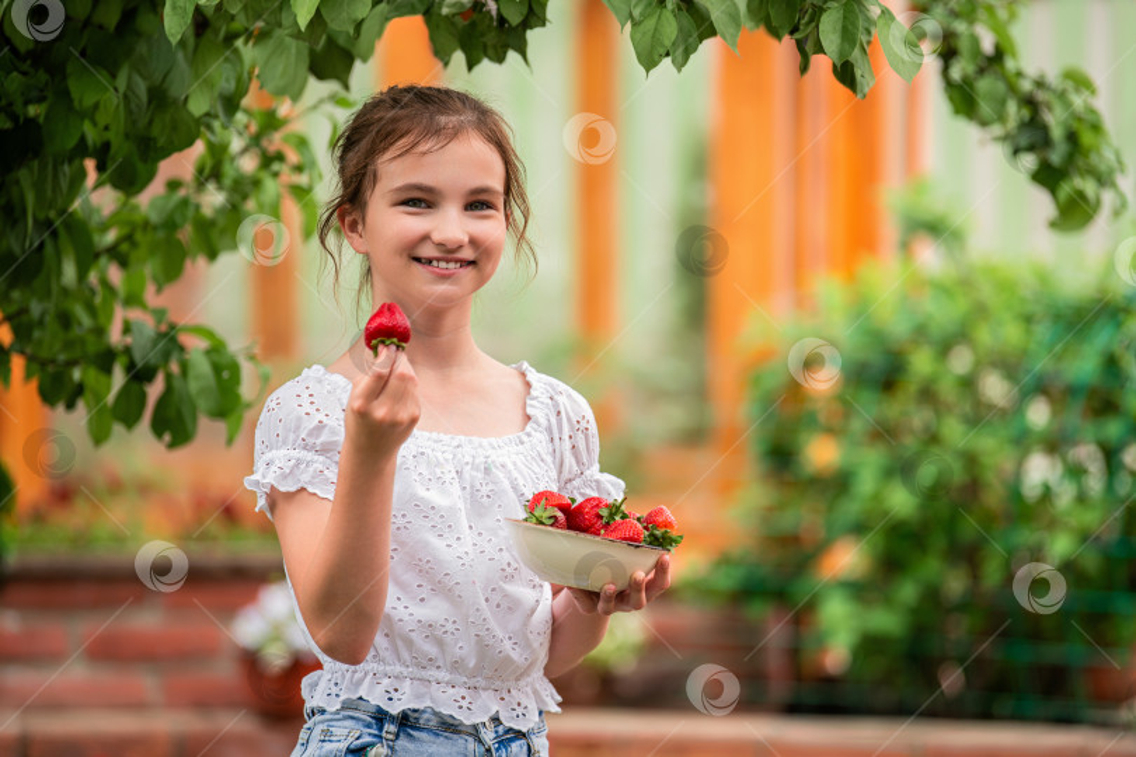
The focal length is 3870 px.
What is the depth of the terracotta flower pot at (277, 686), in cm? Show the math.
Endpoints: (240, 666), (321, 666)
True size ≈ 12.0 cm
Size in the image = 321 - 240 = 81 px
Distance from the camera = focal length × true size / size in the image = 3870 × 12.0 / 81 = 573.3 cm
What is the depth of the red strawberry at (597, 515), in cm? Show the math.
Endpoints: (567, 514), (628, 516)
True size ≈ 5.0 cm
Size in the image = √((628 - 567)² + (516 - 514)²) = 61 px
Distance from the camera = focal length × true size / size in the image = 3870 × 5.0 / 61 = 317.2 cm
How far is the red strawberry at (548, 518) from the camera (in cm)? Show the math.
Endpoints: (524, 518), (566, 526)
True size ≈ 3.5 cm
Size in the image = √((566 - 524)² + (526 - 518)²) = 43 px
Distance from the camera = focal length × true size / size in the image = 3870 × 3.5 / 43 = 315.0 cm
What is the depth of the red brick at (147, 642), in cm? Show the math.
Endpoints: (87, 647), (227, 643)
True size ≈ 23.0 cm
Size in the image = √((227 - 87)² + (647 - 643)²) = 140 px
Distance from the camera = focal length × true size / size in the image = 3870 × 23.0 / 140 = 635.8 cm
